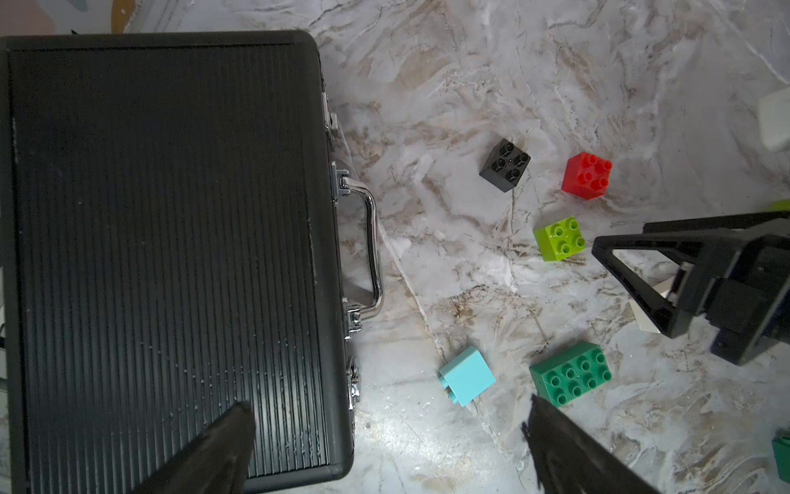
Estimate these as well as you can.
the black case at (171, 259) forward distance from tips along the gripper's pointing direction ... 10 cm
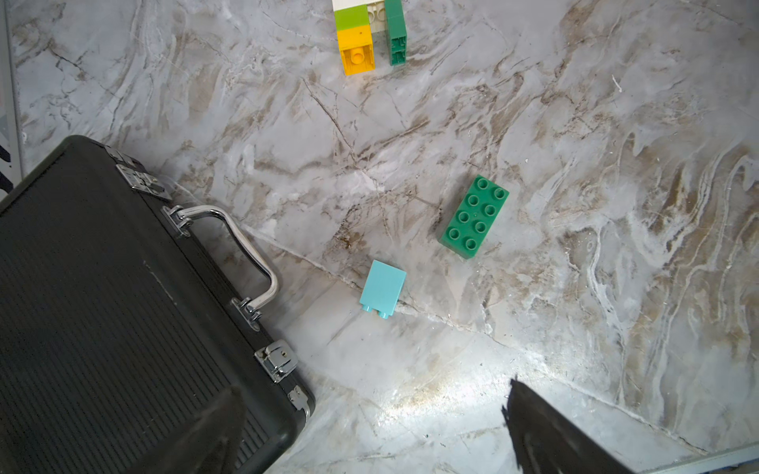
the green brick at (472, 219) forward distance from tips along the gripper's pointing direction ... 16 cm
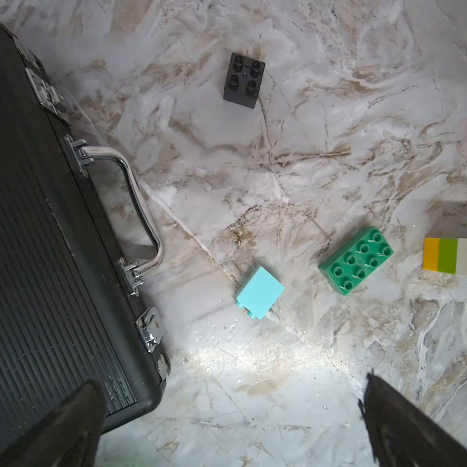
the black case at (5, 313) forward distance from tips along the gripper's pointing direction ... 9 cm
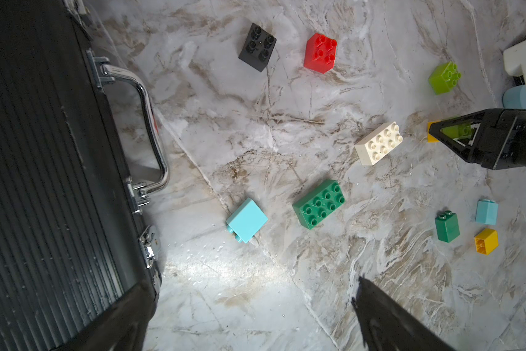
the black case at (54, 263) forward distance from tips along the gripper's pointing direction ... 4 cm
